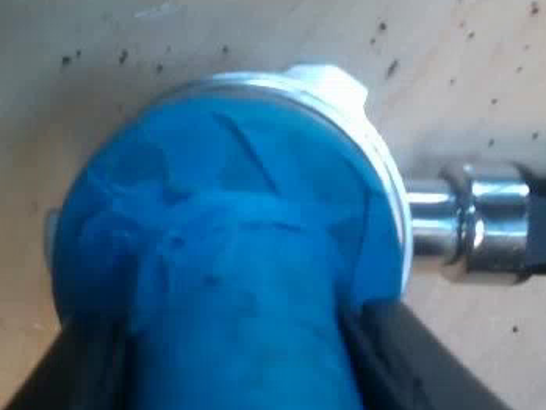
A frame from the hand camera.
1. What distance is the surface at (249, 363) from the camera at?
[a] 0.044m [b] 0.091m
b
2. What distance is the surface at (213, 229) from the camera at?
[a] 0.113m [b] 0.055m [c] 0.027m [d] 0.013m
a
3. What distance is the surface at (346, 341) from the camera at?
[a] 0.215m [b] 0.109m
b
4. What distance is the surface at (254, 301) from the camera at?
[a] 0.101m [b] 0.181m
a
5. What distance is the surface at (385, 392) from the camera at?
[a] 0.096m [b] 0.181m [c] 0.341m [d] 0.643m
a
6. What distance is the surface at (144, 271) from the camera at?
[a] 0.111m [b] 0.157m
a
